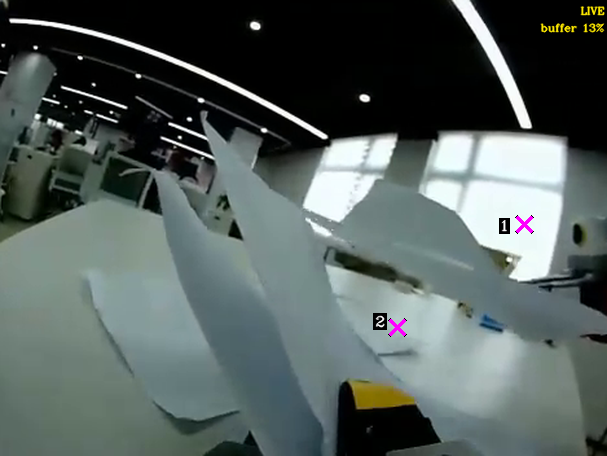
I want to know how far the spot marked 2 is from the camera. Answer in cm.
49.6 cm

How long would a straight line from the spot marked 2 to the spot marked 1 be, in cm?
240.5 cm

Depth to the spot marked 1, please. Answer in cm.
196.1 cm

